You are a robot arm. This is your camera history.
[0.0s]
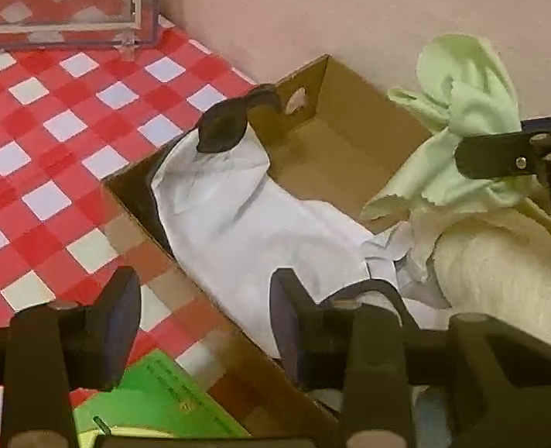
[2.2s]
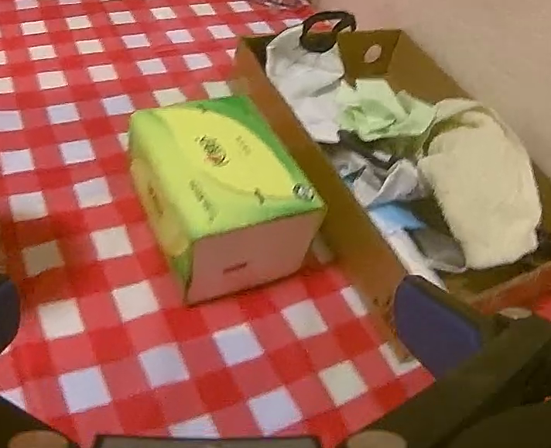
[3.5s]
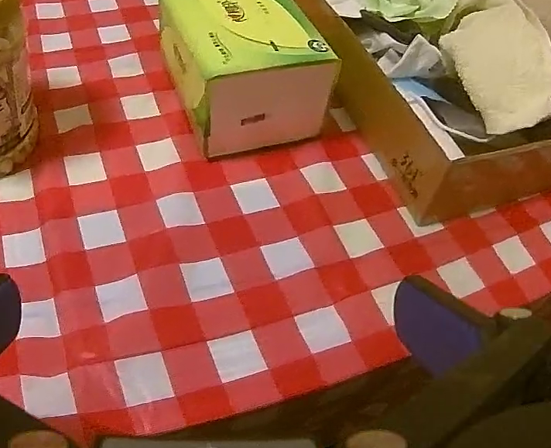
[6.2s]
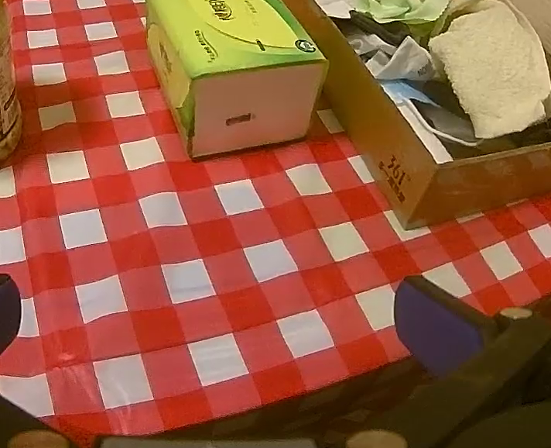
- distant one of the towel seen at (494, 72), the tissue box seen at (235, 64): towel
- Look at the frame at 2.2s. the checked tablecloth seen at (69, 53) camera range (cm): 57.7
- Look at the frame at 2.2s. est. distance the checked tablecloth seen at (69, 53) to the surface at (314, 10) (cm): 35.0
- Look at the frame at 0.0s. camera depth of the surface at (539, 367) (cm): 8.2
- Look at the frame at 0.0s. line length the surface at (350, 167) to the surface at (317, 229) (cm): 9.3
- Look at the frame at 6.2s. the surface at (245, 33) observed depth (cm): 37.7
